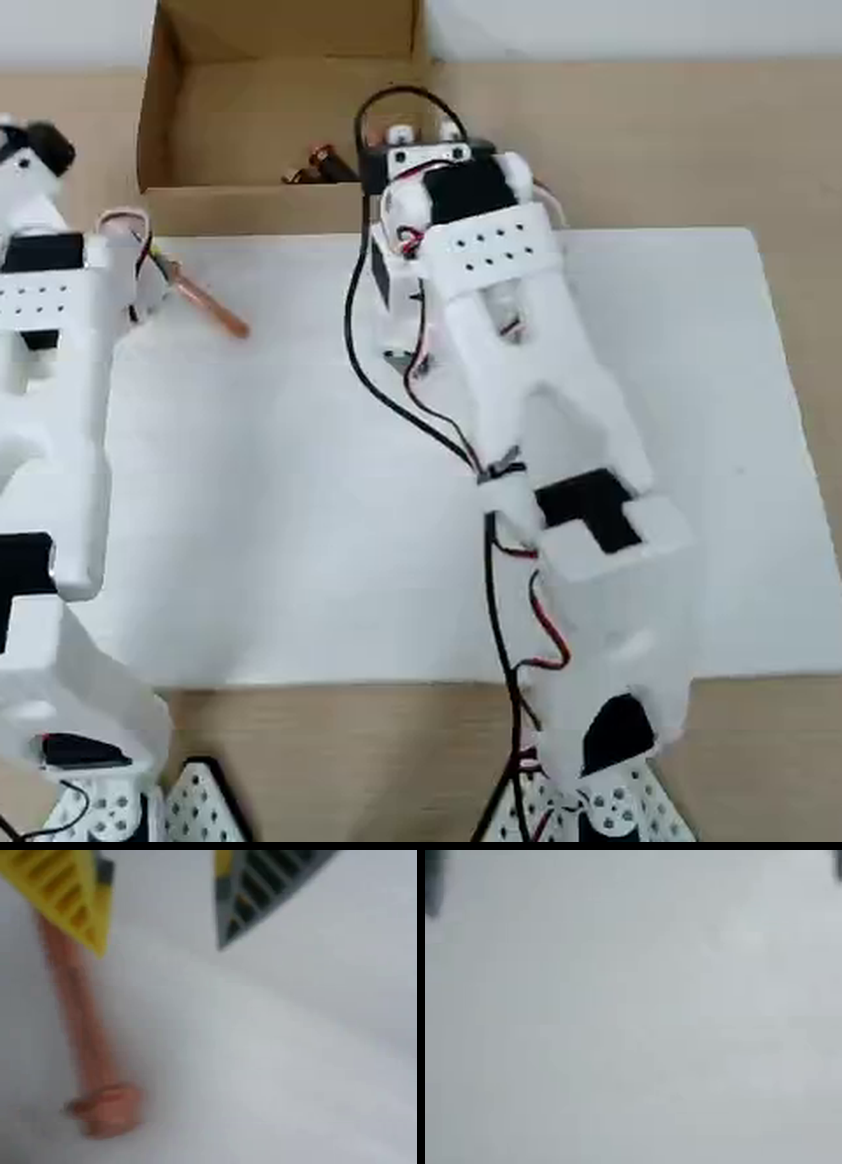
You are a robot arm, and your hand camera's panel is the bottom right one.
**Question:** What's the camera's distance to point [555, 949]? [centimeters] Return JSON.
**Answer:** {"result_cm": 19.4}

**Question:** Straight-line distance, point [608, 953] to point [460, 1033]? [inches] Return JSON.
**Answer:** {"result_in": 2.5}

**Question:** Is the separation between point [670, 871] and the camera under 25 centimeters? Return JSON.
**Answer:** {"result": true}

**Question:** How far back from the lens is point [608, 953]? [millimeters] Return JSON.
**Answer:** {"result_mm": 192}

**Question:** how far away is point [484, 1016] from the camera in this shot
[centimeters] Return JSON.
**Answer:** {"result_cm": 21.1}

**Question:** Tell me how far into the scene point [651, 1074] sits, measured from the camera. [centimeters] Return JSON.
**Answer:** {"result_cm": 21.5}

